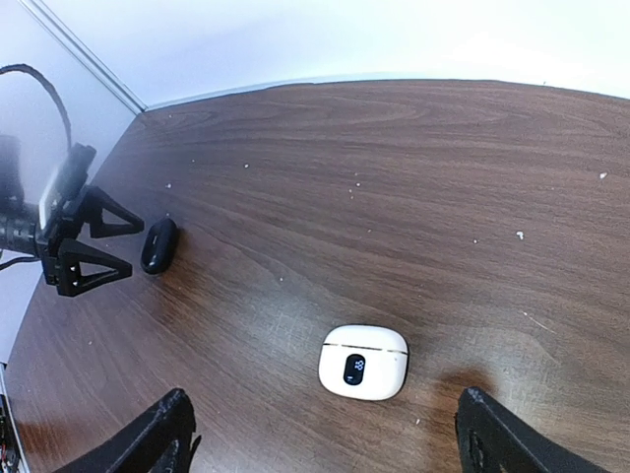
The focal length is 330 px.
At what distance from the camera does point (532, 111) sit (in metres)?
0.234

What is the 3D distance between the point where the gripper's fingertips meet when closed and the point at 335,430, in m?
0.119

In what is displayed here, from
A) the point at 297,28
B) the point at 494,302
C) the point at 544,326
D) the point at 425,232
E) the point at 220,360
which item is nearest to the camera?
the point at 544,326

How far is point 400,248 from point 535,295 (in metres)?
0.099

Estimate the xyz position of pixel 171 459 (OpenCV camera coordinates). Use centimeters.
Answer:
(-4.3, 6.6, 7.6)

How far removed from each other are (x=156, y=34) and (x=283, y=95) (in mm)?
273

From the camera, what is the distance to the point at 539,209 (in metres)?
0.197

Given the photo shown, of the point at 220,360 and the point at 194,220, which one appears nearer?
the point at 220,360

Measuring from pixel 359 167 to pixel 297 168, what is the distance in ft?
0.216

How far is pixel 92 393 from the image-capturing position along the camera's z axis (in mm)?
301

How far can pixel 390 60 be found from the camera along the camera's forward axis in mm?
337

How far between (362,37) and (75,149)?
0.319m

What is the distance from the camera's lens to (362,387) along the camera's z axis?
0.175 m

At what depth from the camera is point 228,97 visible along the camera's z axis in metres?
0.476

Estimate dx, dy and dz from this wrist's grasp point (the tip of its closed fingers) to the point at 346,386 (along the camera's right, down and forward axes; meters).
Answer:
(0.014, 0.034, 0.087)

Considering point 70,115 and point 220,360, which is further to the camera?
point 70,115

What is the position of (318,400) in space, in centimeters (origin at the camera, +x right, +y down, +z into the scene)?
(-0.1, 11.0, 20.3)

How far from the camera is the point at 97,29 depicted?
1.534 feet

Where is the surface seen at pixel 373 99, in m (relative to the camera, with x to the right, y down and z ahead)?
(0.056, -0.140, 0.325)

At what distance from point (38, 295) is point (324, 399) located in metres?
0.652

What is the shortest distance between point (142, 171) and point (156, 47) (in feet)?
0.737

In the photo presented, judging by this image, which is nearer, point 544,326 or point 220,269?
point 544,326

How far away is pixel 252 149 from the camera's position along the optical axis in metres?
0.370

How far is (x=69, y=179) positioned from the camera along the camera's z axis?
24.9 cm

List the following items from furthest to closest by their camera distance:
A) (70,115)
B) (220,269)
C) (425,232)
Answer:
(70,115), (220,269), (425,232)

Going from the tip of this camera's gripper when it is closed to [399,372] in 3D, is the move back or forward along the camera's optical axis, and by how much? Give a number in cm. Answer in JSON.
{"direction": "forward", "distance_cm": 8.3}

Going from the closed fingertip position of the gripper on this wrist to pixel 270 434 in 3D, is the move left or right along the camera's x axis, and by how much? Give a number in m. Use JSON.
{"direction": "left", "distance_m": 0.036}
